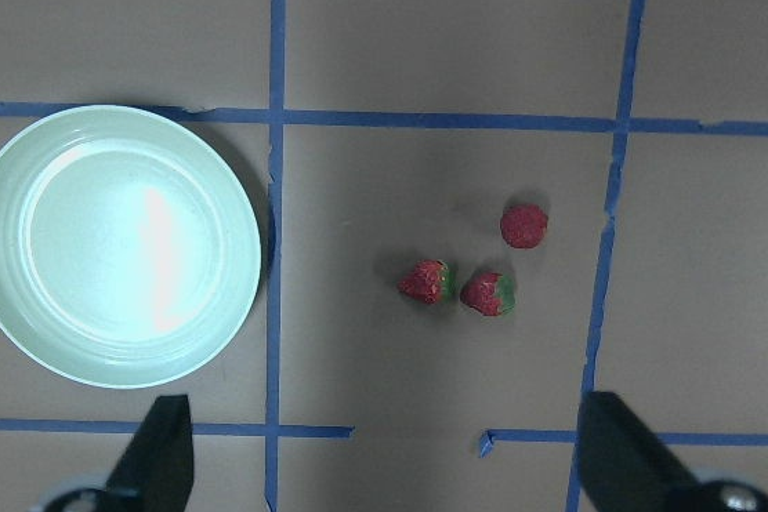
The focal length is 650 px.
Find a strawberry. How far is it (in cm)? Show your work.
Position in the image: (428, 280)
Endpoints: (414, 299), (446, 267)
Apparent size = √((446 - 414)² + (299 - 267)²) = 45 px
True size ≈ 3.1 cm
Depth = focal length × true size / apparent size = 650 × 3.1 / 45 = 44.8 cm
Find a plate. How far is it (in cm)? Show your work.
Position in the image: (115, 246)
Endpoints: (114, 106), (114, 387)
Apparent size = 387 - 106 = 281 px
True size ≈ 19.2 cm
Depth = focal length × true size / apparent size = 650 × 19.2 / 281 = 44.4 cm
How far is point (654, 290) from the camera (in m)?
0.47
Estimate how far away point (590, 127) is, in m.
0.44
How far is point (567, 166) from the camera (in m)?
0.45
